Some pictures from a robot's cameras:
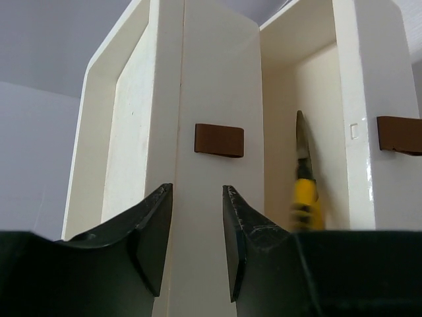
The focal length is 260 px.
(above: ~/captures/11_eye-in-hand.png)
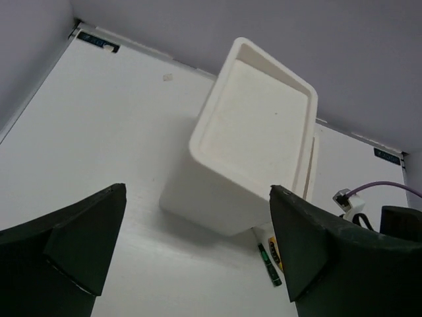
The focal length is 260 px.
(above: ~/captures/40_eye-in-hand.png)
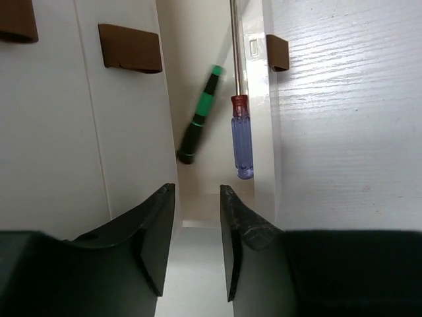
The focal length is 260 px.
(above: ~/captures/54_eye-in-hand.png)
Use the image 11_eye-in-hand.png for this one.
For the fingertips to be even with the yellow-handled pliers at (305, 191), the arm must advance four centimetres.
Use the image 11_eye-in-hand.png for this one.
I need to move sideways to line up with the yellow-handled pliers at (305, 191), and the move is nine centimetres to the right.
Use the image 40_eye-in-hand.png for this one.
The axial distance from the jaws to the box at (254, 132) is twenty-three centimetres.
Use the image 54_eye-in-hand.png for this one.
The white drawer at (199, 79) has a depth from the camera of twenty-five centimetres.
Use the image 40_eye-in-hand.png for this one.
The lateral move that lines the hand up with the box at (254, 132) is eight centimetres to the right.
